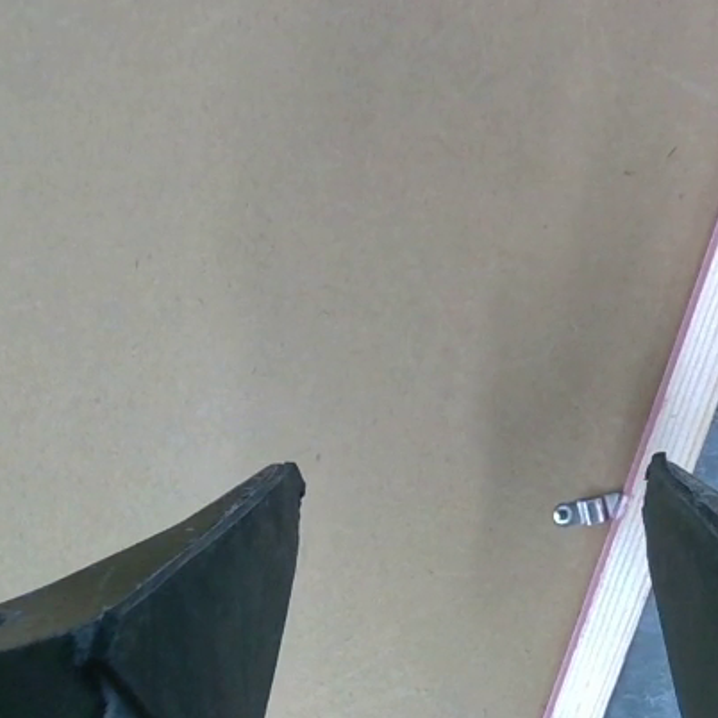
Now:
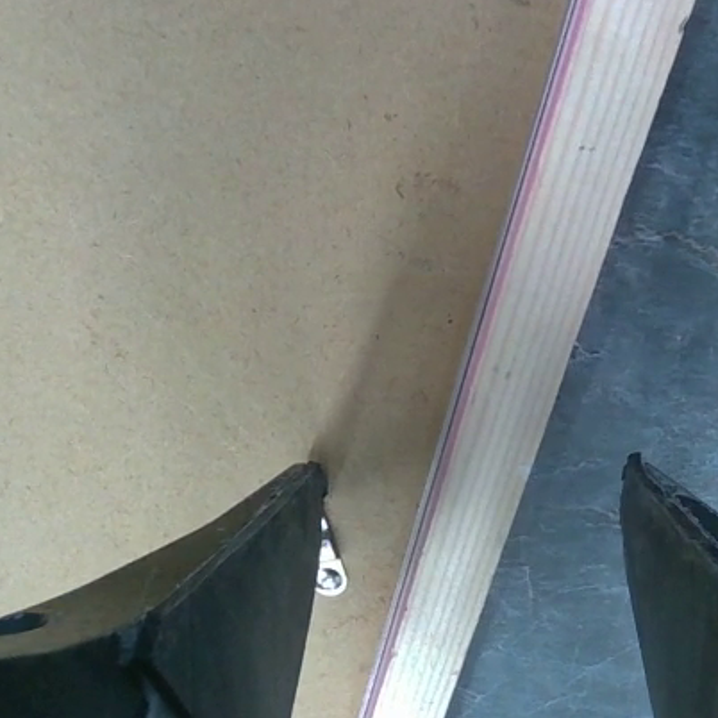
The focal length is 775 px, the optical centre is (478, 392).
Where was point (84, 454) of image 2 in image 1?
hidden
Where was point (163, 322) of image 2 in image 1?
hidden
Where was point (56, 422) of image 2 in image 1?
hidden
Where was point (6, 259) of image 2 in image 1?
hidden
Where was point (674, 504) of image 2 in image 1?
on the gripper
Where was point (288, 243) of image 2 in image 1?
hidden
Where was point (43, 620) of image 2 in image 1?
on the gripper
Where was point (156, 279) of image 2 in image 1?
hidden
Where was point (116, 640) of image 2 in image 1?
on the gripper
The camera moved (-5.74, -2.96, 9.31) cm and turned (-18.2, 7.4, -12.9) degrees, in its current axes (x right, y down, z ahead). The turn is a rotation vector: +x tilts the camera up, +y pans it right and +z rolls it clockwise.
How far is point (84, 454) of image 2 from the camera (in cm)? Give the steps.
Match in image 1: hidden, so can't triangulate
Depth ≈ 16.1 cm
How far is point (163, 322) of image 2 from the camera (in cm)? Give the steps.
Match in image 1: hidden, so can't triangulate
Depth ≈ 14.9 cm
